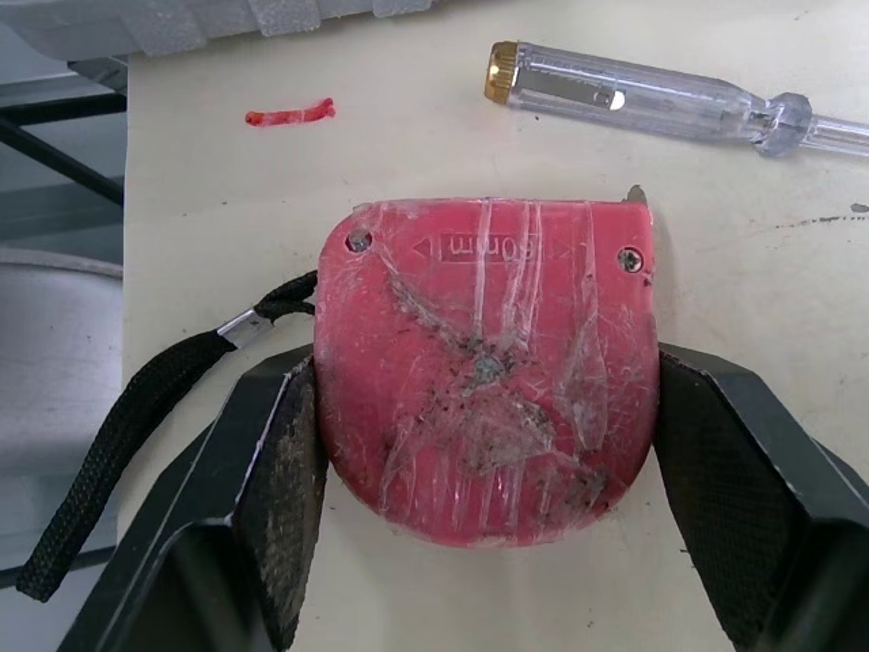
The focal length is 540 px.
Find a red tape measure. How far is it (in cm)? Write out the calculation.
Pixel: (485, 409)
Edge pixels: (486, 198), (486, 542)
Size in pixels = 542 - 198 = 344 px
True size ≈ 5.5 cm
Depth = focal length · true size / size in pixels = 540 · 5.5 / 344 = 8.6 cm
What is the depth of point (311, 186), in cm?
12.7
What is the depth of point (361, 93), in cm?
13.4
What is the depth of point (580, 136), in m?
0.13
